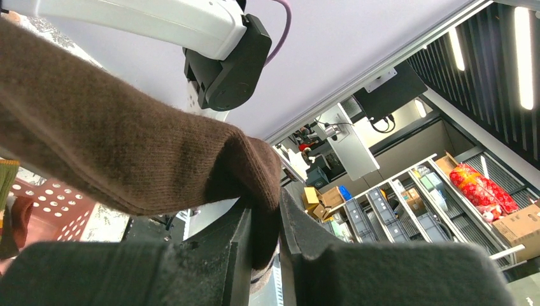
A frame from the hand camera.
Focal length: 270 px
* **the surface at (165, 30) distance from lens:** 9.5 inches
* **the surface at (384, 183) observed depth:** 163.0 inches
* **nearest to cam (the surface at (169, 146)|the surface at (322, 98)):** the surface at (169, 146)
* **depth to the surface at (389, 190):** 161.1 inches
